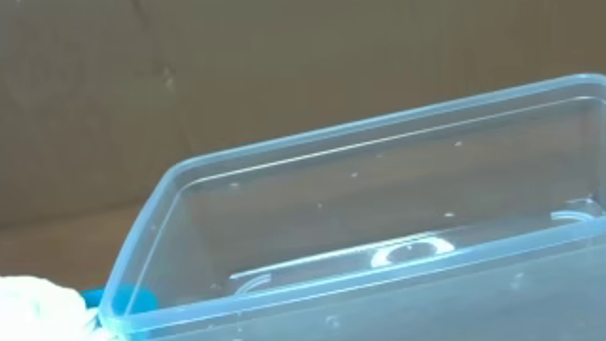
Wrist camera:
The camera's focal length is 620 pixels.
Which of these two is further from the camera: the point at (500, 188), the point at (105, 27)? The point at (105, 27)
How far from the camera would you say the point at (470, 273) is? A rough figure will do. 27 centimetres
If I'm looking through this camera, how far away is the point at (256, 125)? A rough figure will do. 63 centimetres
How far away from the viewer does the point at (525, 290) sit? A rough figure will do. 28 centimetres
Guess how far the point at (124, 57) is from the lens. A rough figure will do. 60 centimetres
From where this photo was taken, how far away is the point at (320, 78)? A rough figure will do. 60 centimetres
